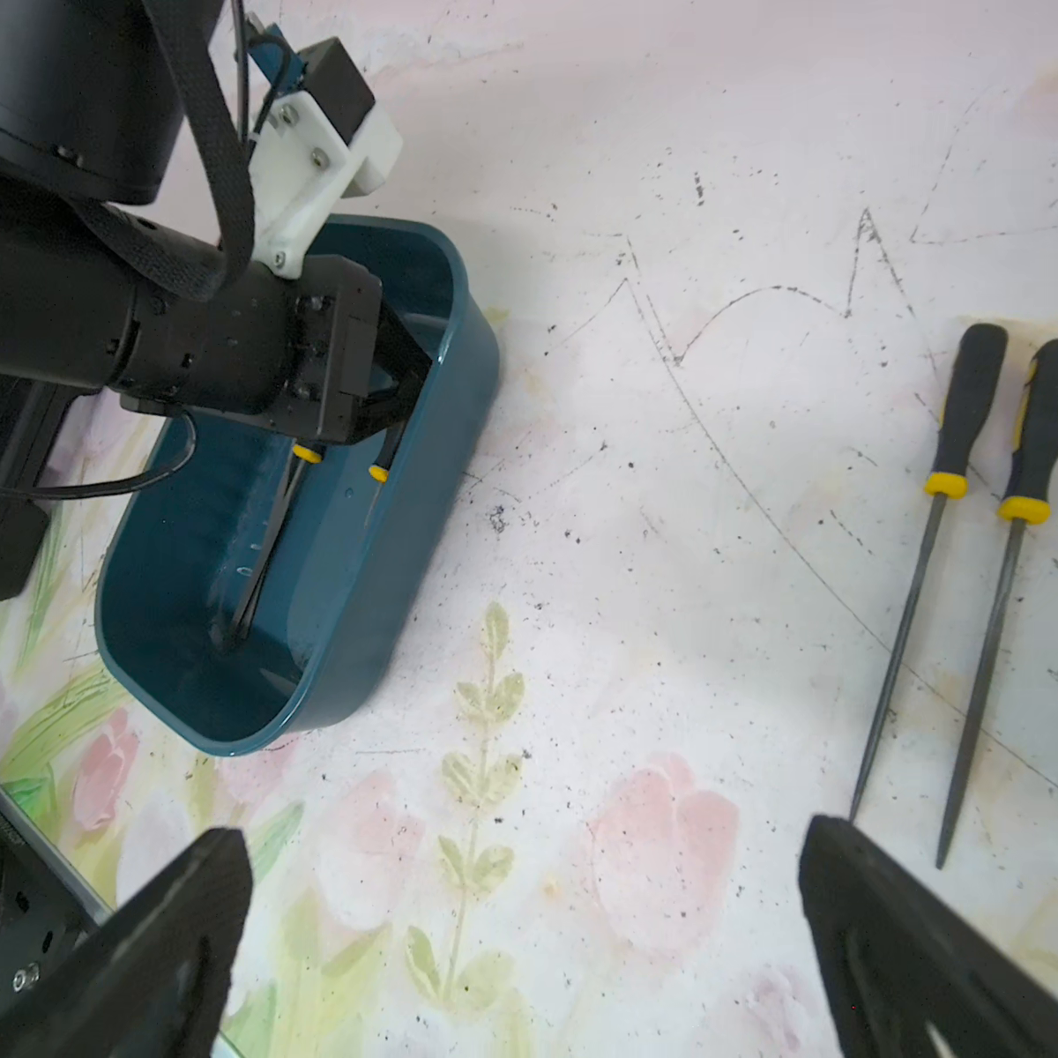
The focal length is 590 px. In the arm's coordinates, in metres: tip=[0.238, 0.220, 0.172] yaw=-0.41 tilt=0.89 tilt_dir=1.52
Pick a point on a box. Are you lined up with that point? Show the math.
Box: pixel (414, 551)
Spot straight below the gripper: (683, 797)
Offset right in the image: about -0.115 m
Offset up in the image: about 0.101 m
Image right, in the arm's axes = (cos(yaw), sin(yaw)) = (cos(-0.41), sin(-0.41)) = (0.917, -0.399)
Image up, in the arm's axes = (-sin(yaw), cos(yaw)) = (0.399, 0.917)
Move = offset right * image right + offset up * image up = -0.115 * (0.917, -0.399) + 0.101 * (0.399, 0.917) = (-0.065, 0.139) m
Target = tip + move = (0.238, 0.220) + (-0.065, 0.139) = (0.173, 0.359) m
Length of the move = sqrt((-0.065)^2 + 0.139^2) = 0.153 m
Lined up (within 0.02 m)? 0.153 >= 0.02, so no
